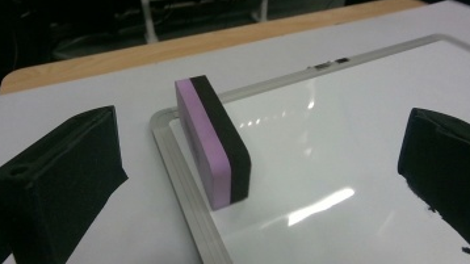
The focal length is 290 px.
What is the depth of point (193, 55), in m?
0.398
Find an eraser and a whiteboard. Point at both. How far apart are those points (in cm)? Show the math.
Eraser: pixel (219, 151), depth ≈ 18.5 cm
Whiteboard: pixel (331, 209), depth ≈ 21.1 cm
Gap across the image ≈ 9.5 cm
Depth gap = 21.1 − 18.5 = 2.6 cm
Total distance = √(gap across the image² + depth gap²) = √(9.5² + 2.6²) = 9.8 cm
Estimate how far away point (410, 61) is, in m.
0.373
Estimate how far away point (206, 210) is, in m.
0.208
